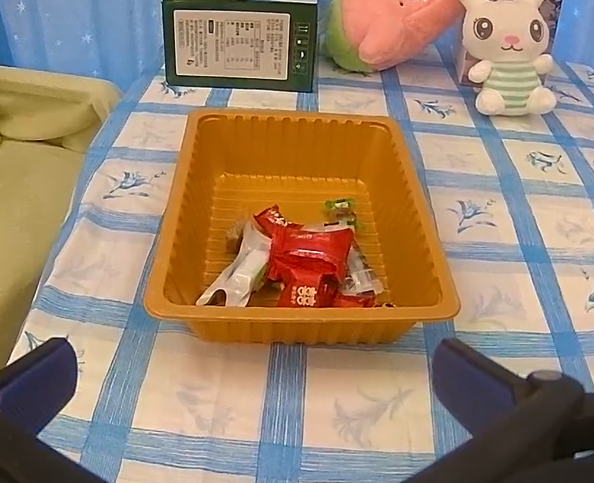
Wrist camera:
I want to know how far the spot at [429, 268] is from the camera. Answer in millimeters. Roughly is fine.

403 millimeters

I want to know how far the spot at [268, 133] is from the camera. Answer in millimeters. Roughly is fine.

546 millimeters

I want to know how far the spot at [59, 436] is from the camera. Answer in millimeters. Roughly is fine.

332 millimeters

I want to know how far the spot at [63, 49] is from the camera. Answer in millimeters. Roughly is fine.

1233 millimeters

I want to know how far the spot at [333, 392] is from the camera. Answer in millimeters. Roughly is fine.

380 millimeters

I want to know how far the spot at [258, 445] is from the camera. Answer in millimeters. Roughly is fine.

346 millimeters

